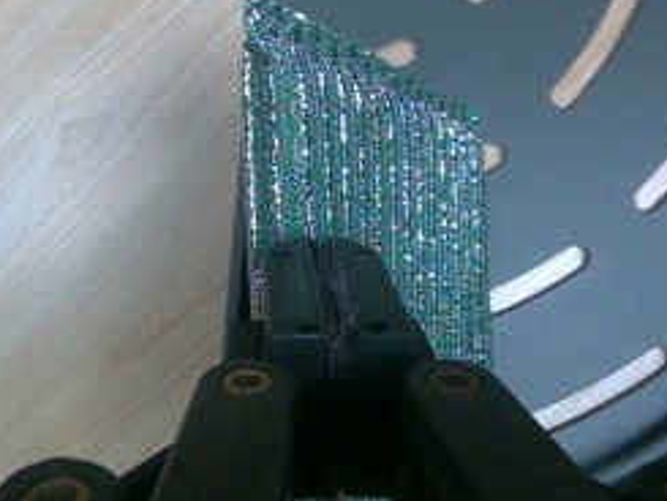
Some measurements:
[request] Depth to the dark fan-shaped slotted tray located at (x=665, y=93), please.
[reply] The depth is 19.0 cm.
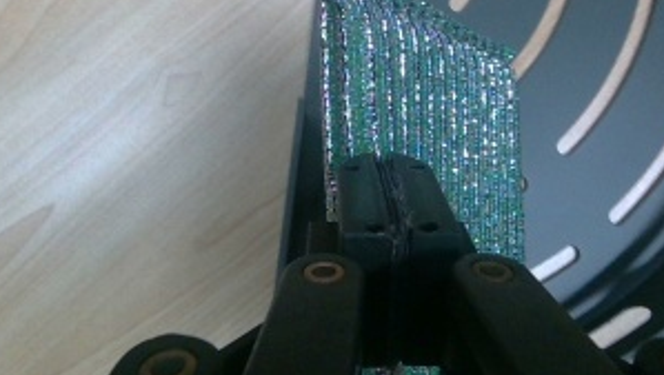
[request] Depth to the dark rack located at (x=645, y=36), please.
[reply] The depth is 21.8 cm.
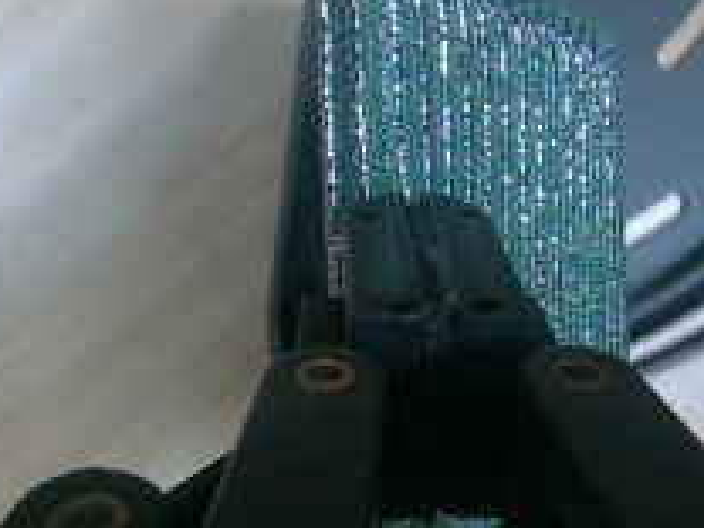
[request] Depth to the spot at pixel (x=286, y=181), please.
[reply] The depth is 22.9 cm.
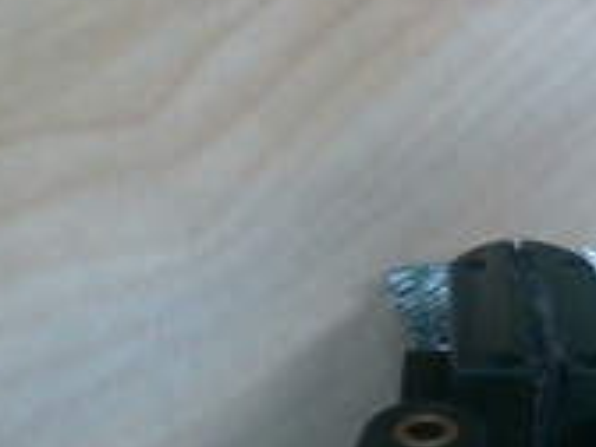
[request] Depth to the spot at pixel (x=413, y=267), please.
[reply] The depth is 13.0 cm.
